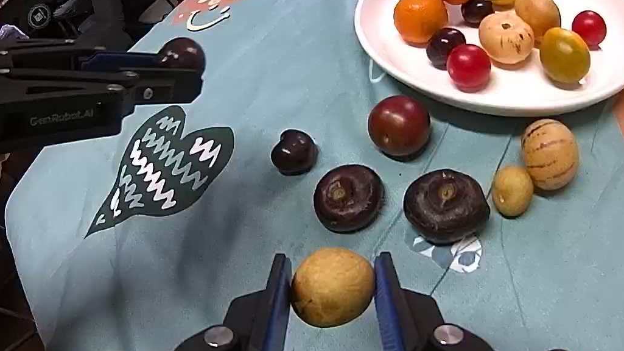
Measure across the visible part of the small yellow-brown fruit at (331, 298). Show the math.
Actual size ≈ 2.5 cm
Endpoints: (329, 327), (336, 247)
Size in pixels = √((336 − 329)² + (327 − 247)²) = 80 px
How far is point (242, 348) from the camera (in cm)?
7.8
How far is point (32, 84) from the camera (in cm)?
10.1
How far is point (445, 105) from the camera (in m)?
0.261
